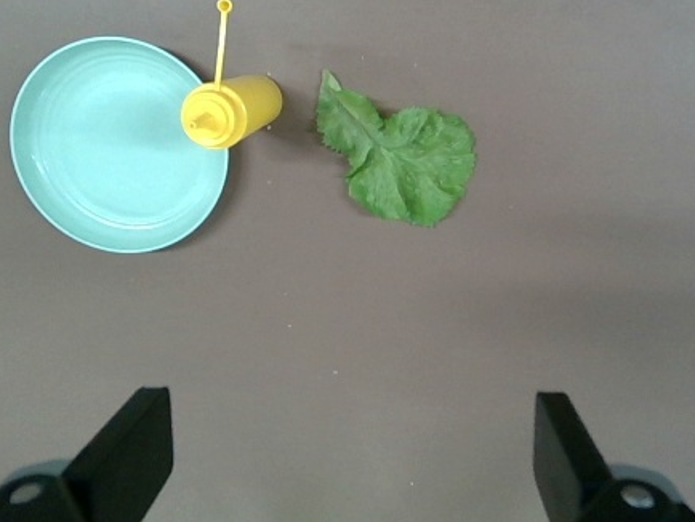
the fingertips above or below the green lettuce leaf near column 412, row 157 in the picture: below
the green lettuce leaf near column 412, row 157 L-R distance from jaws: right by 0.027 metres
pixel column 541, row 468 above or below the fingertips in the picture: below
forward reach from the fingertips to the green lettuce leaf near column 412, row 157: 0.419 metres
